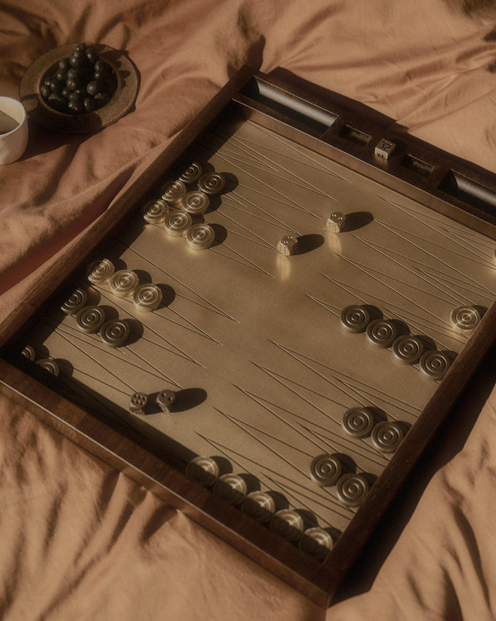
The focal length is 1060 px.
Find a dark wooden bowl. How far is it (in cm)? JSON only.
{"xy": [84, 118], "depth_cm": 118.6}
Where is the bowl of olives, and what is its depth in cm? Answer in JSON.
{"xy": [80, 87], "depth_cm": 118.8}
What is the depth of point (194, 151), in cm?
109.8
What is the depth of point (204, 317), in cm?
100.7
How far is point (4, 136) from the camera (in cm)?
112.1
